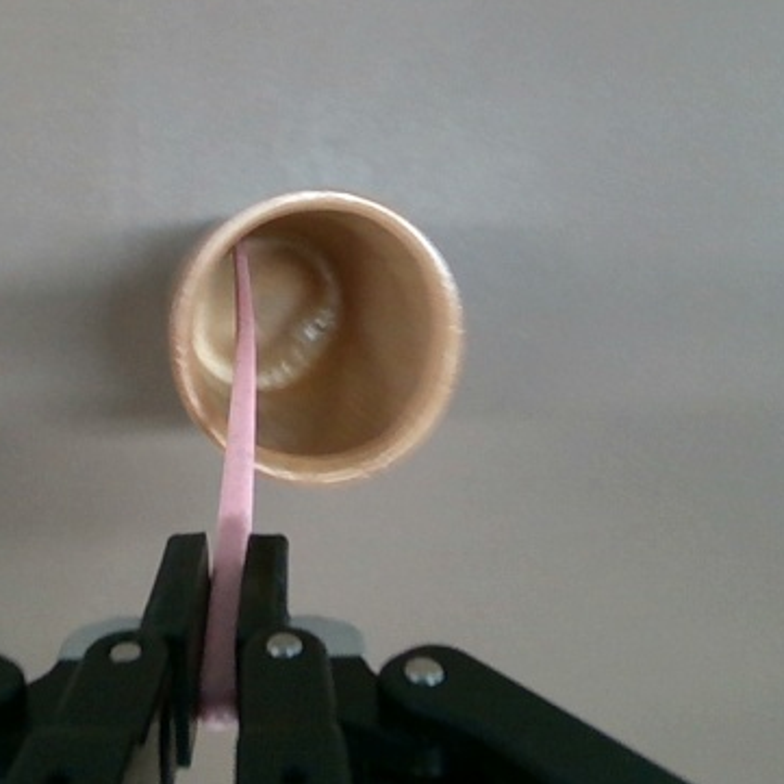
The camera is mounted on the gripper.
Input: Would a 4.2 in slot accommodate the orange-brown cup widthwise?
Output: Yep.
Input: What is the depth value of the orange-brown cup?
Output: 10.4 in.
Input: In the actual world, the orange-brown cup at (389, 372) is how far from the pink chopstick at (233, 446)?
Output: 3.3 in.
